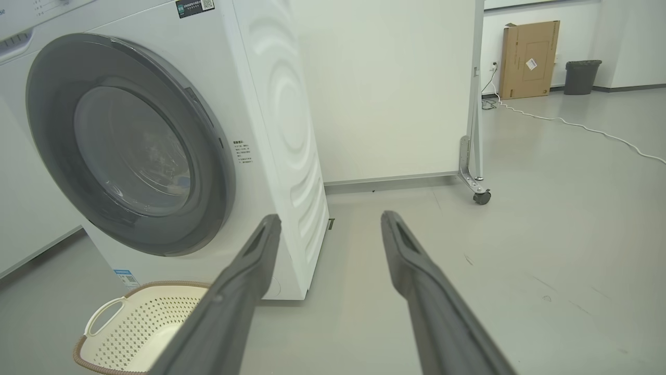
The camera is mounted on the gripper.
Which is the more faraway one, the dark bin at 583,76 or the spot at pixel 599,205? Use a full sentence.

Of the dark bin at 583,76 and the spot at pixel 599,205, the one farther from the camera is the dark bin at 583,76.

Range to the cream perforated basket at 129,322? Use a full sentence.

The distance between the lens and the cream perforated basket at 129,322 is 59.9 centimeters.

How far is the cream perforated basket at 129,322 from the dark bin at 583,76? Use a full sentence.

Measured point to point, the cream perforated basket at 129,322 and the dark bin at 583,76 are 354.3 centimeters apart.

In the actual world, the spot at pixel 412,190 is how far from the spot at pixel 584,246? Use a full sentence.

The spot at pixel 412,190 and the spot at pixel 584,246 are 56.5 centimeters apart.

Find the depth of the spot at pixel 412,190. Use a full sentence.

In camera coordinates, the spot at pixel 412,190 has a depth of 109.6 centimeters.

